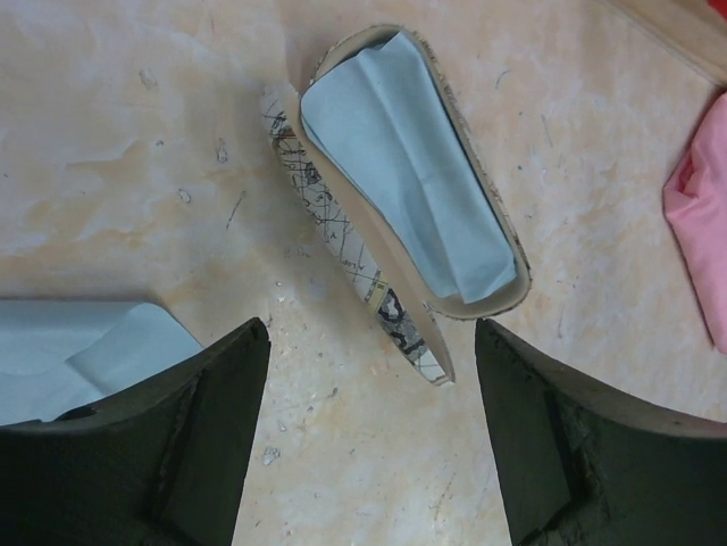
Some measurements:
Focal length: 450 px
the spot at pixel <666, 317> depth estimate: 0.43 metres
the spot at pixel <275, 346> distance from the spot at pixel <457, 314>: 0.10 metres
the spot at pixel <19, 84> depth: 0.15 metres
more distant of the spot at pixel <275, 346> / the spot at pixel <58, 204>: the spot at pixel <275, 346>
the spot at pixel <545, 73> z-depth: 0.30 metres
